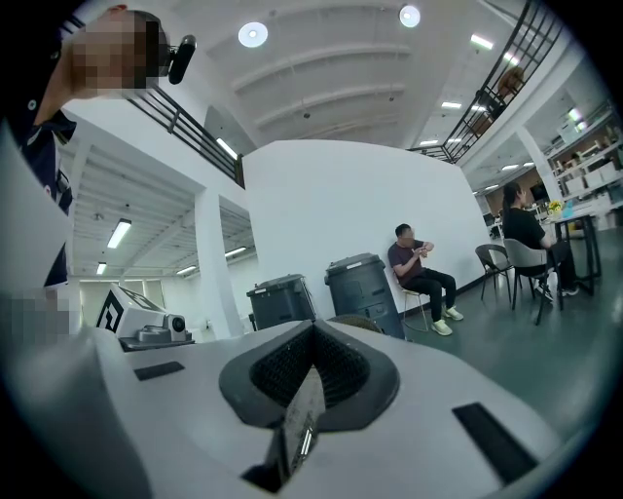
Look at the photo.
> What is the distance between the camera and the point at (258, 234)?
2.34 m
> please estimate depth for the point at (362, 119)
4.53 m
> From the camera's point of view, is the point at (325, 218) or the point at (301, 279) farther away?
The point at (325, 218)
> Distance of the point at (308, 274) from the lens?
2.10 m
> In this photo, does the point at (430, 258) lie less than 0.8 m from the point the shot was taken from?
No
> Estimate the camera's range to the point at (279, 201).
2.31 m
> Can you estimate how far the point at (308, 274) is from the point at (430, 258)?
1.82 m
